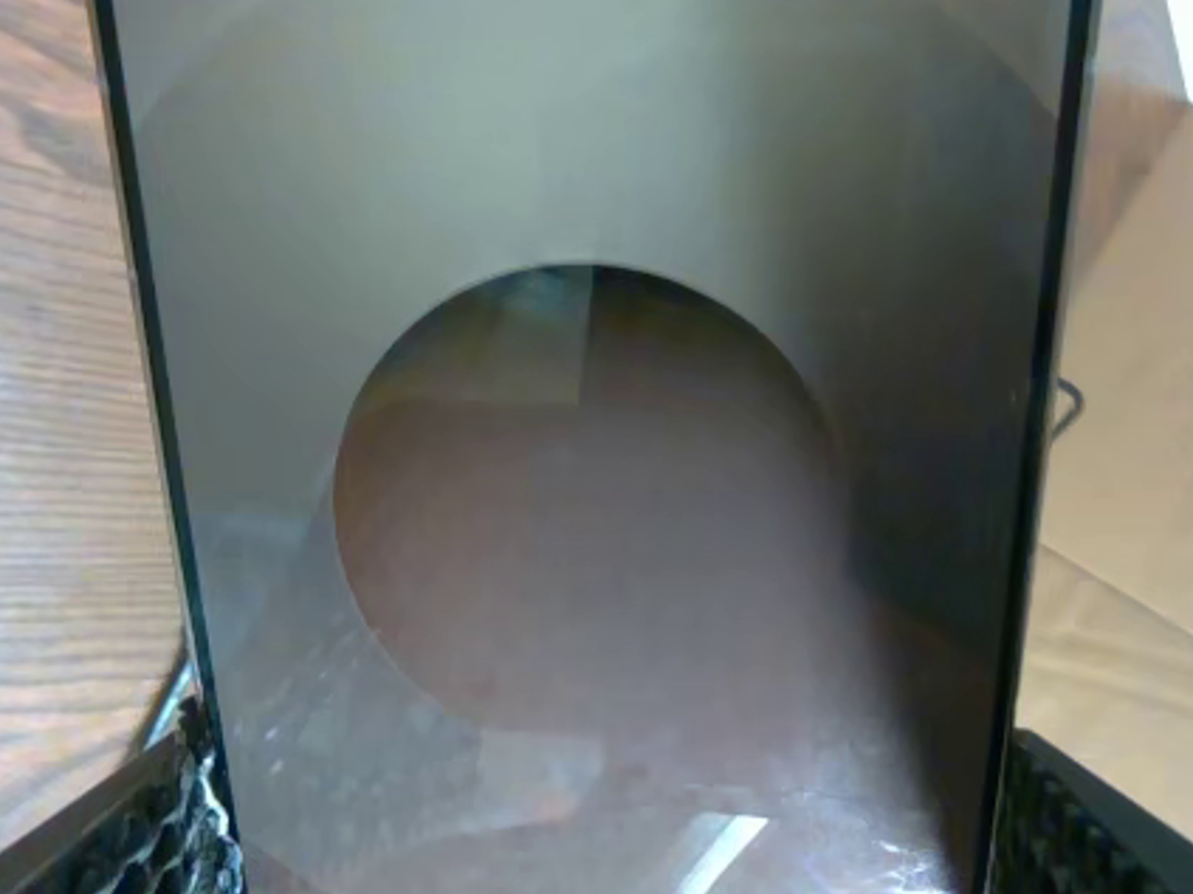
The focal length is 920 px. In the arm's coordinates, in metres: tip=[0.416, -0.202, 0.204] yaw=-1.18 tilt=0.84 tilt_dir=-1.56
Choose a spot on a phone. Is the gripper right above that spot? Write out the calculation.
Phone: at (599, 514)
Spot straight below the gripper: (620, 782)
Gap right in the picture ≈ 0.007 m (measured in the arm's xy plane; from this camera angle, the point appears left of the landing spot)
Gap up in the picture ≈ 0.027 m
Picture right, in the arm's axes = (cos(yaw), sin(yaw)) = (cos(-1.18), sin(-1.18)) = (0.381, -0.925)
Picture up, in the arm's axes = (-sin(yaw), cos(yaw)) = (0.925, 0.381)
Move = gap right × picture right + gap up × picture up = 0.007 × (0.381, -0.925) + 0.027 × (0.925, 0.381) = (0.028, 0.004) m
Goal = tip + move = (0.416, -0.202) + (0.028, 0.004) = (0.444, -0.198) m
Distance to move = √(0.028² + 0.004²) = 0.028 m
Lined up (within 0.02 m)? 0.028 ≥ 0.02, so no
